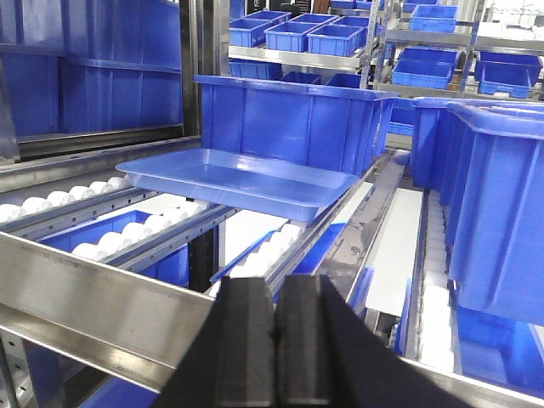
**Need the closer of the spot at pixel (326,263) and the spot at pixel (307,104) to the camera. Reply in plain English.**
The spot at pixel (326,263) is nearer.

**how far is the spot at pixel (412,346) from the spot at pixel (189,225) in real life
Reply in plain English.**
About 0.315 metres.

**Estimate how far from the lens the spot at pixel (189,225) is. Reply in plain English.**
Close to 0.545 metres.

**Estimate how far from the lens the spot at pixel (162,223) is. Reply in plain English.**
Looks like 0.518 metres.

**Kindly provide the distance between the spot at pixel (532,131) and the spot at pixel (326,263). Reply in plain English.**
My estimate is 0.208 metres.

